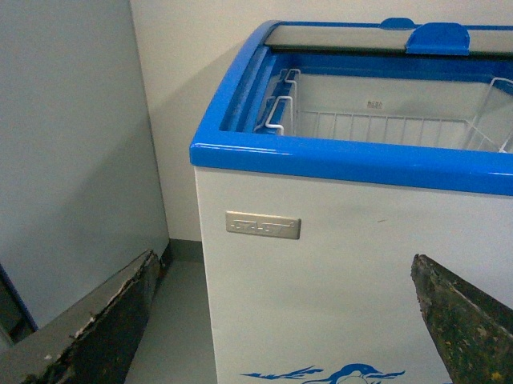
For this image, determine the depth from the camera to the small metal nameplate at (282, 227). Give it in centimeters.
30.9 cm.
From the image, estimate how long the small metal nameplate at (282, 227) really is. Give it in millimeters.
73 mm.
